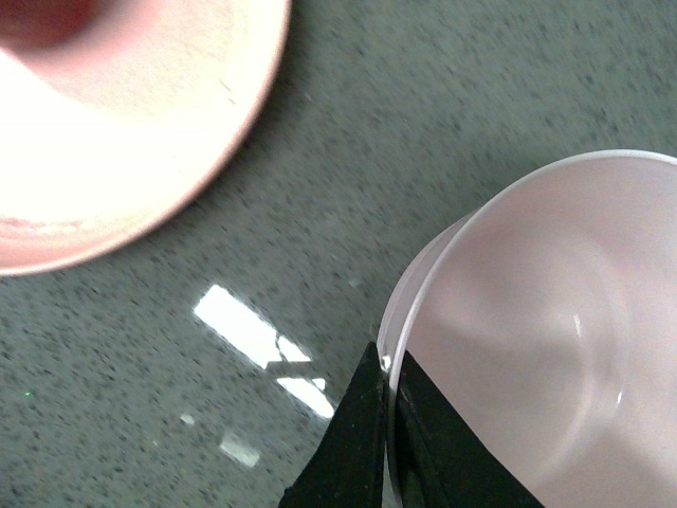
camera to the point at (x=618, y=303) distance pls The distance between the lens and the point at (x=618, y=303) is 0.146 meters.
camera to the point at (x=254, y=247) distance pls The distance between the lens and the point at (x=254, y=247) is 0.180 meters.
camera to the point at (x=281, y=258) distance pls The distance between the lens and the point at (x=281, y=258) is 0.179 meters.
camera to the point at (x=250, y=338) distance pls The distance between the lens and the point at (x=250, y=338) is 0.176 meters.
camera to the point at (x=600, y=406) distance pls The distance between the lens and the point at (x=600, y=406) is 0.148 meters.
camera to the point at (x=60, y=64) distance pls The distance between the lens and the point at (x=60, y=64) is 0.187 meters.
